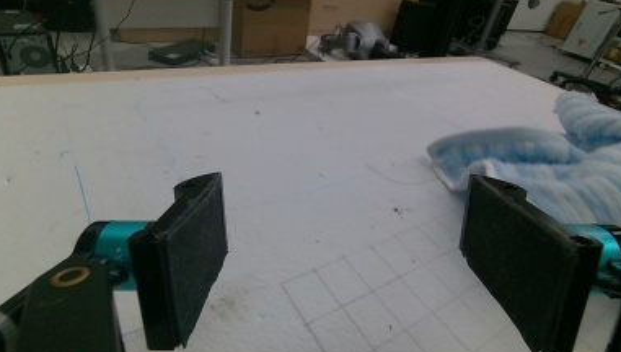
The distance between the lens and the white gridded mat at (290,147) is 27.7 centimetres.
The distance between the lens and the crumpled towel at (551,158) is 25.5 centimetres.
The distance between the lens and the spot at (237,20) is 221.1 centimetres.
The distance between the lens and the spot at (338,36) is 255.1 centimetres.
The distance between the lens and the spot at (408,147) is 31.0 centimetres.
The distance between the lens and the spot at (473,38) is 329.2 centimetres.
